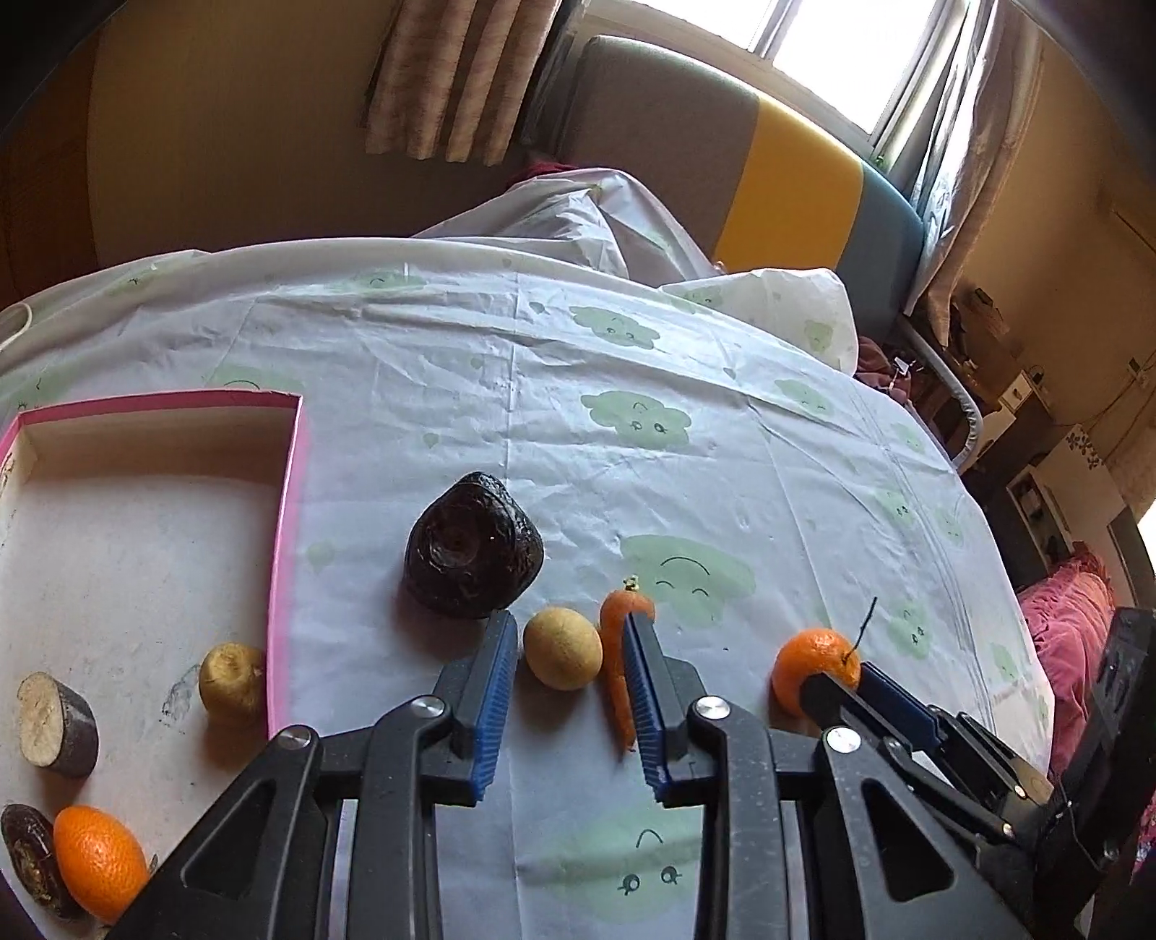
Q: the dark wrinkled fruit at <472, 557>, width
Measure in centimetres.
A: 4.8
Q: Estimate the distance that separates the dark wrinkled fruit at <472, 557> and the small yellow fruit at <563, 647>. Measure in centimetres.
A: 4.1
